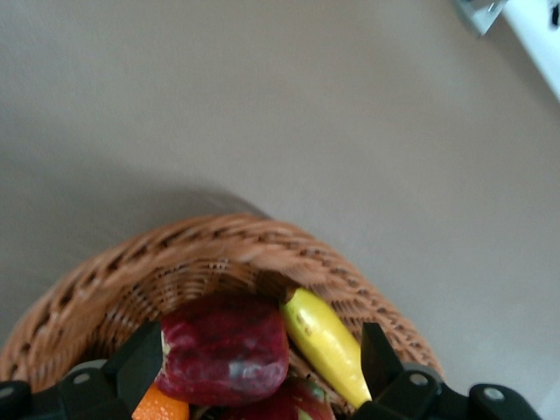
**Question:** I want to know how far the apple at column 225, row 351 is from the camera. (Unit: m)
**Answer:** The camera is 0.19 m from the apple at column 225, row 351.

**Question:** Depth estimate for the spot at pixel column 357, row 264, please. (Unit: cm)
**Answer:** 30 cm from the camera.

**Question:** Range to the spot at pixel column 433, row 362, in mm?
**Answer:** It's 262 mm away.

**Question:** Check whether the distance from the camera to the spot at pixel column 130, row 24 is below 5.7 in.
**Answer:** Nope.

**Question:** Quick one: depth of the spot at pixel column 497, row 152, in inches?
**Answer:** Somewhere near 13 in.

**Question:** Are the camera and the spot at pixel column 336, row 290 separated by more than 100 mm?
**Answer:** Yep.

